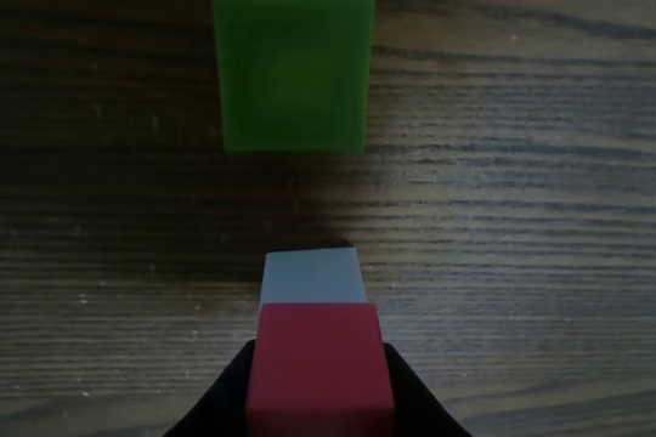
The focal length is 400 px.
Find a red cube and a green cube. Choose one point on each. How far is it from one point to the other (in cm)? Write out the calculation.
Red cube: at (321, 392), depth ≈ 7.0 cm
Green cube: at (294, 43), depth ≈ 6.5 cm
Difference in the image plane ≈ 6.0 cm
Depth difference = 7.0 - 6.5 = 0.5 cm
Total distance = √(difference in the image plane² + depth difference²) = √(6.0² + 0.5²) = 6.0 cm
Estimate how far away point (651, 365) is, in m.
0.145
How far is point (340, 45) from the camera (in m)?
0.066
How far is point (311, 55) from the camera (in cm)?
6.6
